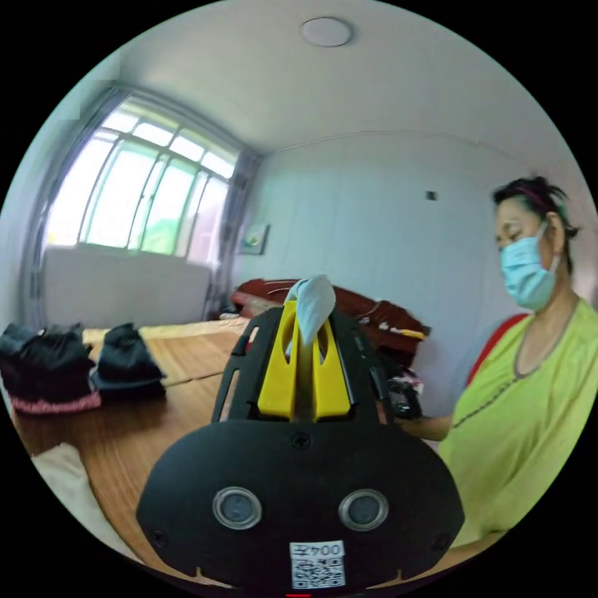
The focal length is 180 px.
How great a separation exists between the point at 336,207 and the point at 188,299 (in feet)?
9.572

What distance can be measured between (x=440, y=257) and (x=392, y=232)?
695 millimetres

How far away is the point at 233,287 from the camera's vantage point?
3358mm

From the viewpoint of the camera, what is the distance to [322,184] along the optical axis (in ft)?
8.177

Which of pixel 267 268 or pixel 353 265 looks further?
pixel 267 268

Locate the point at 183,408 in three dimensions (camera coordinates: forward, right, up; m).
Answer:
(0.731, -0.642, -0.571)

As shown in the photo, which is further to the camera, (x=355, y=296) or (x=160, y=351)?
(x=355, y=296)

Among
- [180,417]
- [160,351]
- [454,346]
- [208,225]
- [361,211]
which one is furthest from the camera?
[208,225]

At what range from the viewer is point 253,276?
3131mm

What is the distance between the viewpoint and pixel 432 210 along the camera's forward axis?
1.734m

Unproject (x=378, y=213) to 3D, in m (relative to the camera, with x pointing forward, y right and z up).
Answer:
(2.094, 1.070, 1.236)

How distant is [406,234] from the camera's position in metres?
1.927

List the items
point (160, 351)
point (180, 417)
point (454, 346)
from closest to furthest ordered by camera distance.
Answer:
point (180, 417) < point (160, 351) < point (454, 346)

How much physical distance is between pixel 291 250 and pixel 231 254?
1421mm

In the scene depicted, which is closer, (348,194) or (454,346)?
(454,346)

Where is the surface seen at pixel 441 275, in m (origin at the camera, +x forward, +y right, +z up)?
(1.720, 1.730, 0.354)

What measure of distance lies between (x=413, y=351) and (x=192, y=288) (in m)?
3.528

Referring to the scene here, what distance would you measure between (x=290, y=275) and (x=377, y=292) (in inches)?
52.47

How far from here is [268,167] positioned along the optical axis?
10.037 ft

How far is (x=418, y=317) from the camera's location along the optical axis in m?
1.852

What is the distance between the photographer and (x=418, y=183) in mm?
1787

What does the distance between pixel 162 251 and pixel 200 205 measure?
1.118 metres

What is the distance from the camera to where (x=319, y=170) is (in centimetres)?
250.8
